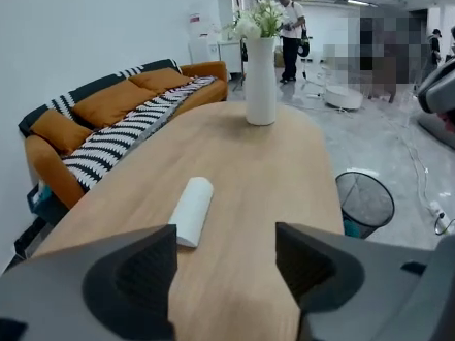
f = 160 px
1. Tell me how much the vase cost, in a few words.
Can't tell from the photo.
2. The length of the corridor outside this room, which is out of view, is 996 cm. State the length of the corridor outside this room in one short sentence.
The corridor is 996 cm long.
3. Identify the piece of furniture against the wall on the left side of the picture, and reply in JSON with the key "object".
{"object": "sofa"}
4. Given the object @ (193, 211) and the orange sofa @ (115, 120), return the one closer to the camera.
object @ (193, 211)
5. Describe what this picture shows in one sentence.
A gripper reaches over a wooden table holding a white cylindrical object and a white vase of flowers, with a sofa along the wall to the left and people in the room behind.
